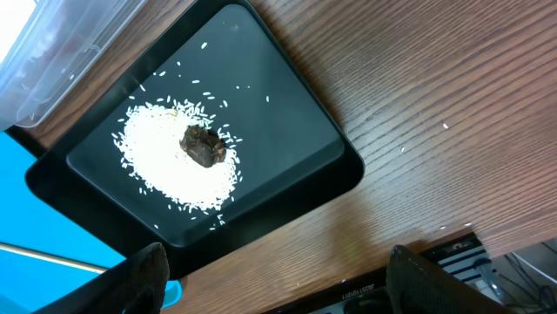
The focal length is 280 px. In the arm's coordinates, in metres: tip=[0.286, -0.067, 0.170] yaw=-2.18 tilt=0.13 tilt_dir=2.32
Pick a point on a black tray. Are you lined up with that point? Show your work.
Black tray: pixel (278, 113)
Spot straight below the gripper: (282, 89)
Error right in the picture: about -0.003 m
Error up in the picture: about -0.023 m
Picture right, in the arm's axes = (cos(yaw), sin(yaw)) = (cos(-2.18), sin(-2.18)) = (-0.572, -0.820)
Picture up, in the arm's axes = (-sin(yaw), cos(yaw)) = (0.820, -0.572)
Move = error right * picture right + error up * picture up = -0.003 * (-0.572, -0.820) + (-0.023) * (0.820, -0.572) = (-0.017, 0.016) m
New position = tip + move = (0.286, -0.067) + (-0.017, 0.016) = (0.269, -0.051) m
Length of the move = sqrt((-0.017)^2 + 0.016^2) = 0.023 m
Lined up (within 0.02 m)? 0.023 >= 0.02, so no
